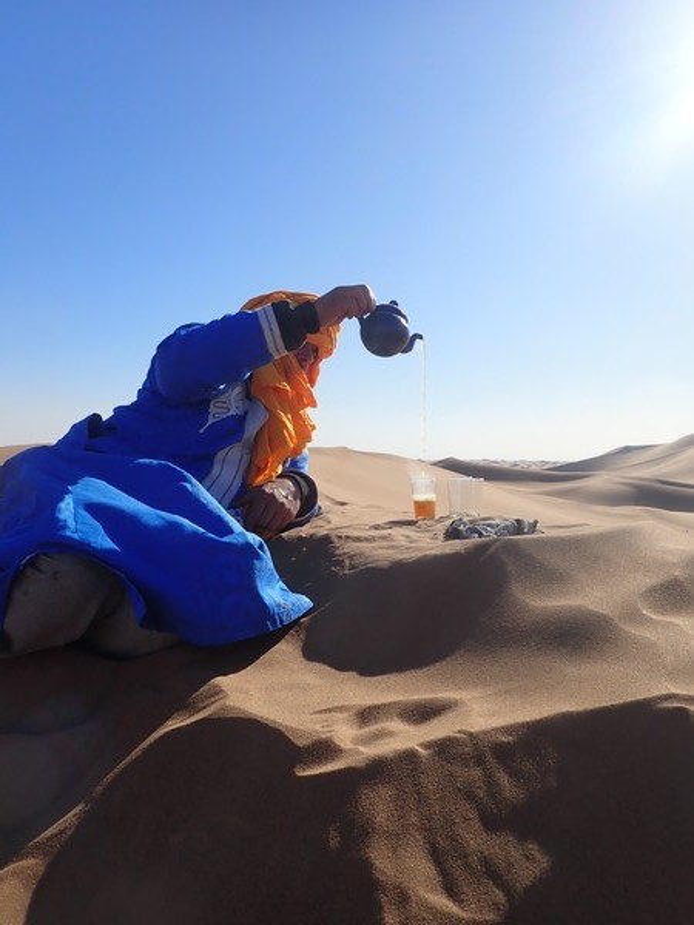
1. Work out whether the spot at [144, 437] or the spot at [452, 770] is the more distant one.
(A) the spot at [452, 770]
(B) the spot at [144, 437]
(B)
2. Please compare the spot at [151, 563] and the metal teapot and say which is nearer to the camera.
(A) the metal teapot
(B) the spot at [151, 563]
(B)
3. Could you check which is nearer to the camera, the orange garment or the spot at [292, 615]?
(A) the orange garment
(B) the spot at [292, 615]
(B)
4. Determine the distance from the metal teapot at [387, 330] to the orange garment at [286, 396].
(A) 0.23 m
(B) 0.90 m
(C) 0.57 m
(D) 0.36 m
(D)
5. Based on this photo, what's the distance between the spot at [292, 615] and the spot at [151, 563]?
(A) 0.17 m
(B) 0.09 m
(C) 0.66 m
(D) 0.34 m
(D)
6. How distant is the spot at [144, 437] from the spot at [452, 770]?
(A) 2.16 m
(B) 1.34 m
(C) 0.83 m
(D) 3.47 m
(B)
